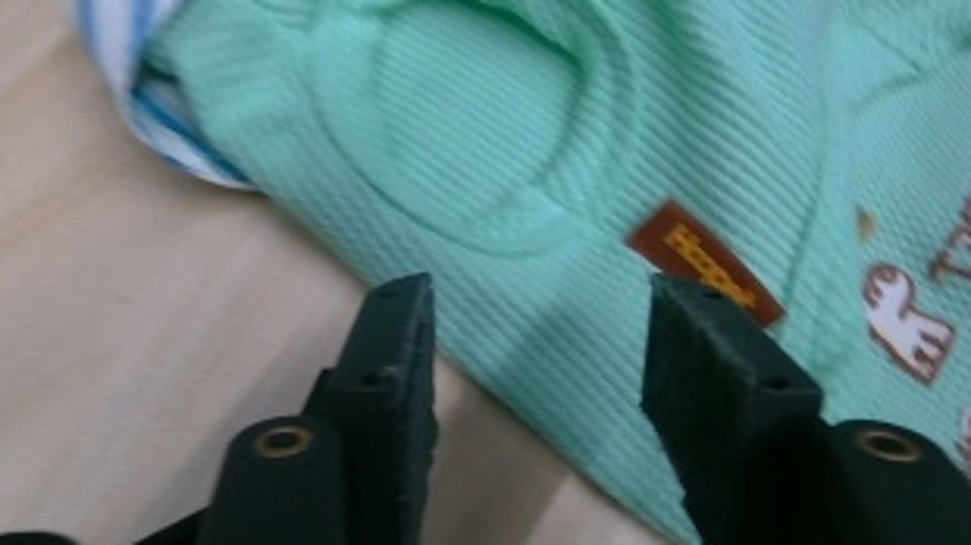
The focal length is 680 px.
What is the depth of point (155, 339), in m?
0.121
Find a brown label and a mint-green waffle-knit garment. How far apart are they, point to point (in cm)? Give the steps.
Brown label: at (678, 245), depth: about 12.6 cm
Mint-green waffle-knit garment: at (480, 79), depth: about 14.1 cm
Gap across the image: about 5.1 cm
Depth gap = 14.1 - 12.6 = 1.5 cm
Distance = sqrt(gap across the image^2 + depth gap^2) = sqrt(5.1^2 + 1.5^2) = 5.3 cm
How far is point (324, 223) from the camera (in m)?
0.126
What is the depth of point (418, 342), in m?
0.085
